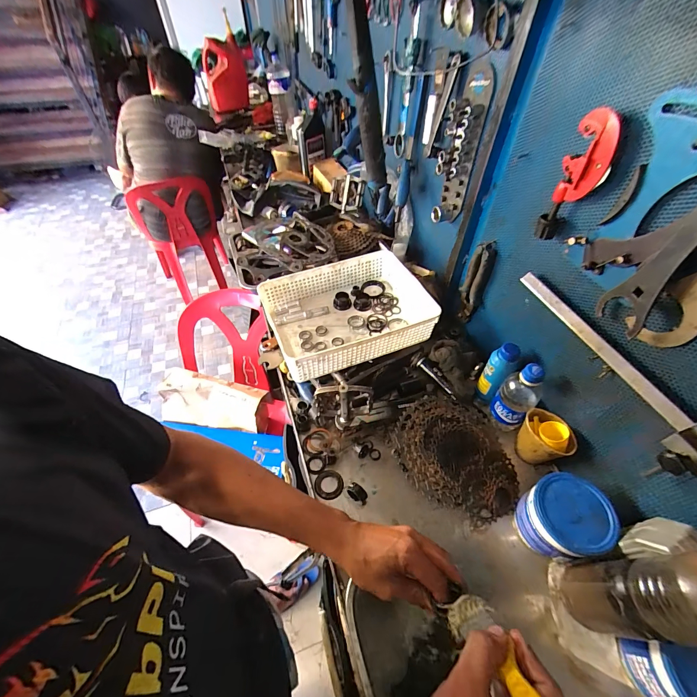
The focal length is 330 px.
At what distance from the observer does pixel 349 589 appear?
45.1cm

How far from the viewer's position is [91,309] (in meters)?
2.026

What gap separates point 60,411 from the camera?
0.227 m

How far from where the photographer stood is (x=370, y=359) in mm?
681

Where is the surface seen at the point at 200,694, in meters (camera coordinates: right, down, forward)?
(-0.111, 0.261, 0.250)

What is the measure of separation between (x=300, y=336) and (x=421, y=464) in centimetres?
36.0

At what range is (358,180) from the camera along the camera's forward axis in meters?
0.906

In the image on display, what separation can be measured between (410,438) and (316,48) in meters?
1.309

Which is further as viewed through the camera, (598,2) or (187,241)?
(187,241)

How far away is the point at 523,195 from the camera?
53.4 cm

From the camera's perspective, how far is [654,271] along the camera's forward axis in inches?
13.86

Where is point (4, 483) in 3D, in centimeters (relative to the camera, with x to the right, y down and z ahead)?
(-18.5, 7.2, 17.8)

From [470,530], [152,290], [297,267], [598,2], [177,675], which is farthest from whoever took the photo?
[152,290]

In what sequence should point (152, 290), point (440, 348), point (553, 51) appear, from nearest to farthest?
point (553, 51) → point (440, 348) → point (152, 290)

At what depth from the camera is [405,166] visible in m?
0.758

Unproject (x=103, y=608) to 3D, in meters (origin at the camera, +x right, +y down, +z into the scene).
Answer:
(-0.144, 0.152, 0.194)

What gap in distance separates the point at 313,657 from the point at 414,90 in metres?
1.559

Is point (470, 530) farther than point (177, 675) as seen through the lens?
Yes

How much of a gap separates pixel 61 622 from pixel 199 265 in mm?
2430

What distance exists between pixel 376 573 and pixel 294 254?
0.669 m

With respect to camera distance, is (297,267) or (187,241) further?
(187,241)

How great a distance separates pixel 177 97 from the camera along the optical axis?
5.030ft

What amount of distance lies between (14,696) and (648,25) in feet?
2.211
